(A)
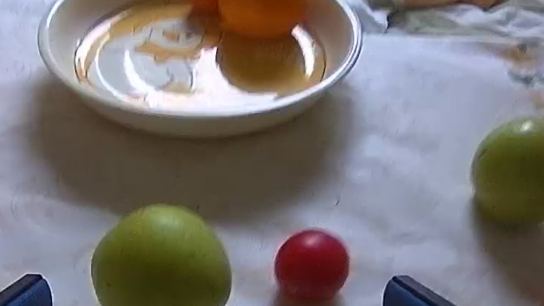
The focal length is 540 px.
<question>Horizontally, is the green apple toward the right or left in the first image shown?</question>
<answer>left</answer>
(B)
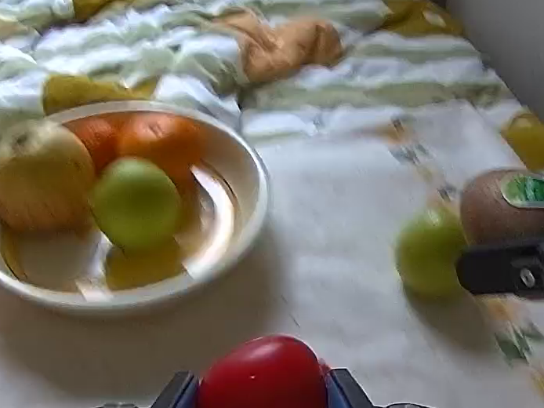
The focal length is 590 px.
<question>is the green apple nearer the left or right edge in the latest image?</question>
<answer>left</answer>
